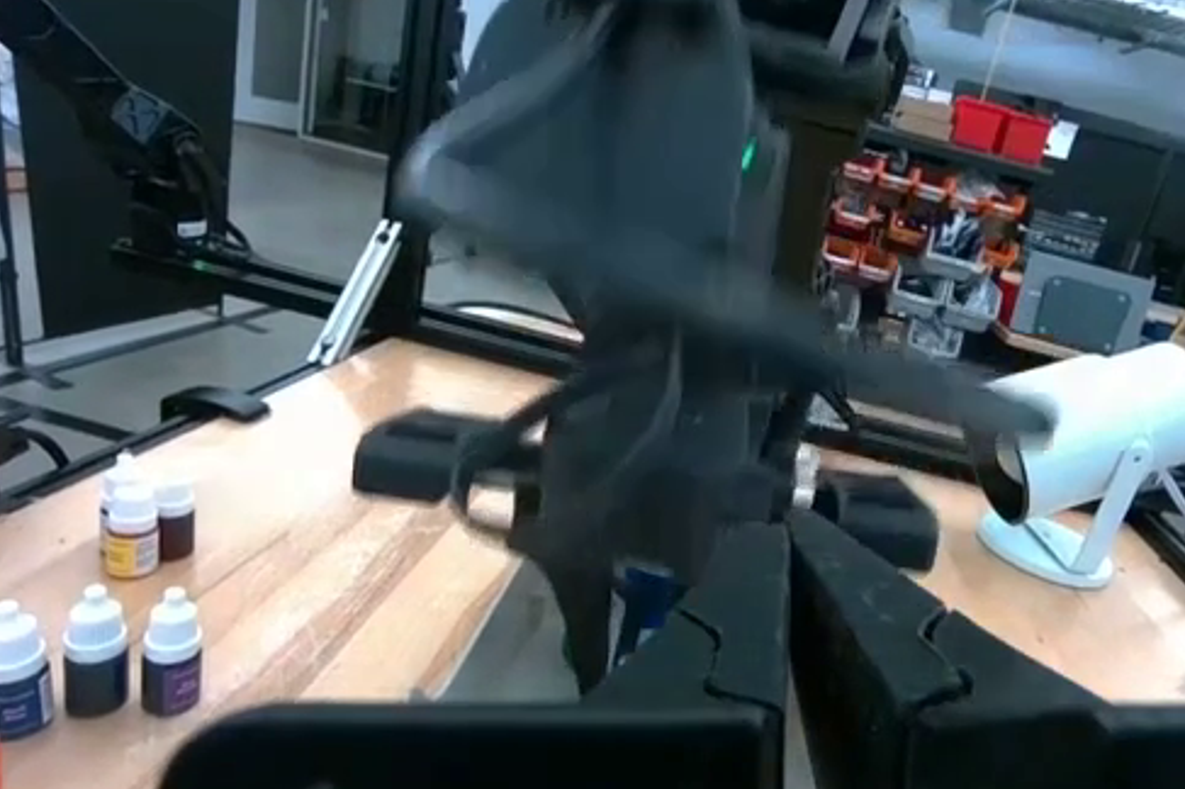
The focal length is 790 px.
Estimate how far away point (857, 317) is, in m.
2.256
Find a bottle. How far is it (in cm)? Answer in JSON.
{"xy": [13, 648], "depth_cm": 25.9}
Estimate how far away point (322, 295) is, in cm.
75.8
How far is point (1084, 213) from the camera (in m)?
3.861
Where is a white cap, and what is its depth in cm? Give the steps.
Location: (96, 631)
Opposite edges: (94, 585), (94, 661)
Size in the image = 661 − 585 = 76 px
True size ≈ 2.6 cm
Depth = focal length × true size ÷ size in the image = 790 × 2.6 ÷ 76 = 27.0 cm
